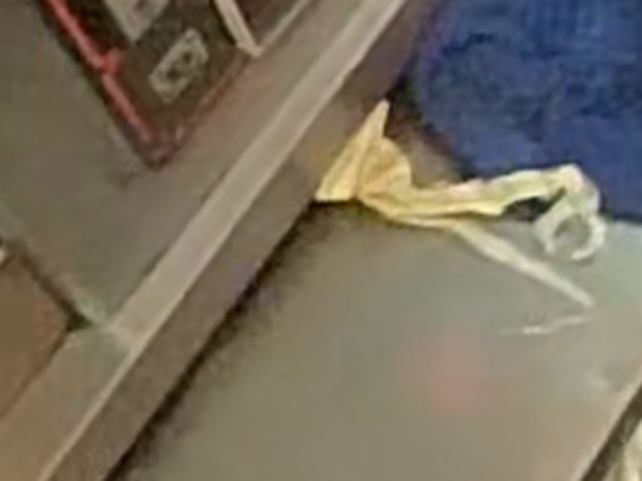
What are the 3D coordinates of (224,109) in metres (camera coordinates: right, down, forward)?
(-0.034, -0.046, 0.654)

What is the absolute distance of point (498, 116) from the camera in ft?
2.40

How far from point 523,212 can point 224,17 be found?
0.17m

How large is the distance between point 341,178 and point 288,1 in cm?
11.0

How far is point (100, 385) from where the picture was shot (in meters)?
0.69

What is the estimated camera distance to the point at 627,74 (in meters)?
0.73

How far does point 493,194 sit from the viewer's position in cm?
73.5

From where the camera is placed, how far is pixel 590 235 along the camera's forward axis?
0.72 meters

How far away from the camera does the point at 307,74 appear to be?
0.69 m

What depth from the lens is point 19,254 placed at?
2.049 feet

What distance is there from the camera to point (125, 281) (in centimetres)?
67.2

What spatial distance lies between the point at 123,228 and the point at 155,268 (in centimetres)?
3.0

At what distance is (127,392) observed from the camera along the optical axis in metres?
0.71

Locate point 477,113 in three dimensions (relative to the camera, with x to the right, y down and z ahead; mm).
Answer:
(62, -50, 734)

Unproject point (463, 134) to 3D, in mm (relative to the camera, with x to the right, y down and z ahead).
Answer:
(57, -42, 735)
